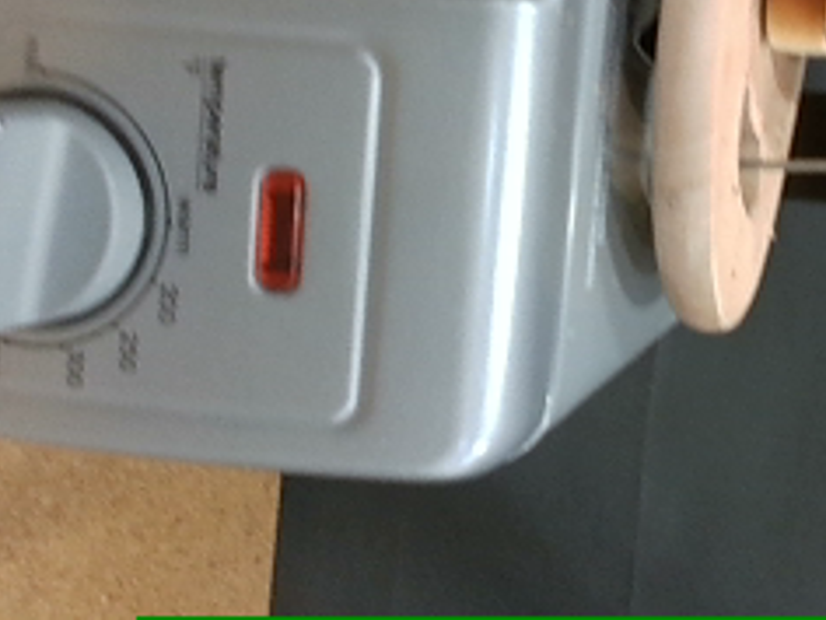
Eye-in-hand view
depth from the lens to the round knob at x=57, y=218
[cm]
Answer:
15.7 cm or so.
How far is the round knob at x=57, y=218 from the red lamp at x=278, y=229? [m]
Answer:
I get 0.031 m.
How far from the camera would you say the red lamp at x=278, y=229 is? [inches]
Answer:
That's 6.4 in.
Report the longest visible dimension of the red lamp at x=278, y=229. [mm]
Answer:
19 mm end to end.
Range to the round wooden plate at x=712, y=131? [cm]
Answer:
The depth is 17.4 cm.
